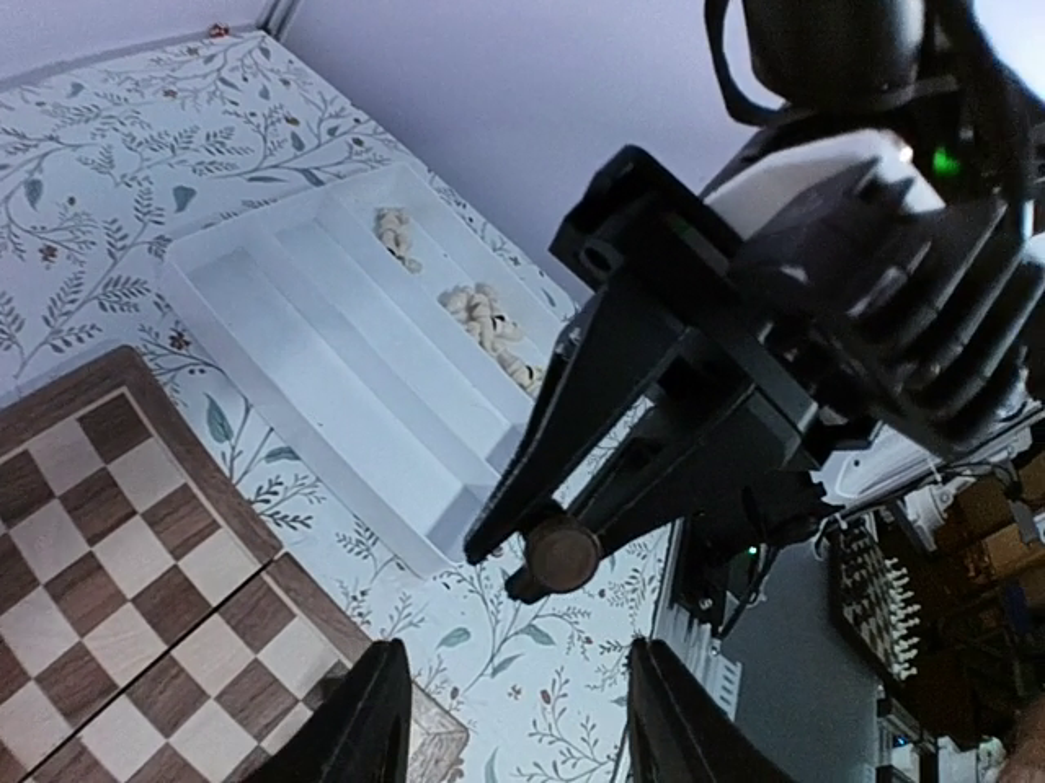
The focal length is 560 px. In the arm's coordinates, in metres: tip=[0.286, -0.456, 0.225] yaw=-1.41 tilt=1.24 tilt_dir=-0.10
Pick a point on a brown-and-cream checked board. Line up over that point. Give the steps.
Brown-and-cream checked board: at (172, 645)
Where the gripper would land: (271, 711)
Error right in the picture ≈ -0.051 m
Error up in the picture ≈ 0.018 m
Picture right, in the arm's axes = (cos(yaw), sin(yaw)) = (cos(-1.41), sin(-1.41)) = (0.160, -0.987)
Picture up, in the arm's axes = (-sin(yaw), cos(yaw)) = (0.987, 0.160)
Move = error right × picture right + error up × picture up = -0.051 × (0.160, -0.987) + 0.018 × (0.987, 0.160) = (0.010, 0.053) m
Target = tip + move = (0.286, -0.456) + (0.010, 0.053) = (0.296, -0.403) m
Distance to move = √(0.010² + 0.053²) = 0.054 m
Lined up before the move (within 0.02 m)? 0.054 ≥ 0.02, so no
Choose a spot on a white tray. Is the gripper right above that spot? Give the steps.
White tray: at (338, 341)
Where the gripper would land: (271, 711)
Error right in the picture ≈ -0.006 m (measured parallel to the ground, though from here the point appears right of the landing spot)
Error up in the picture ≈ 0.239 m
Picture right, in the arm's axes = (cos(yaw), sin(yaw)) = (cos(-1.41), sin(-1.41)) = (0.160, -0.987)
Picture up, in the arm's axes = (-sin(yaw), cos(yaw)) = (0.987, 0.160)
Move = error right × picture right + error up × picture up = -0.006 × (0.160, -0.987) + 0.239 × (0.987, 0.160) = (0.235, 0.044) m
Target = tip + move = (0.286, -0.456) + (0.235, 0.044) = (0.521, -0.412) m
Distance to move = √(0.235² + 0.044²) = 0.239 m
Lined up (within 0.02 m)? 0.239 ≥ 0.02, so no
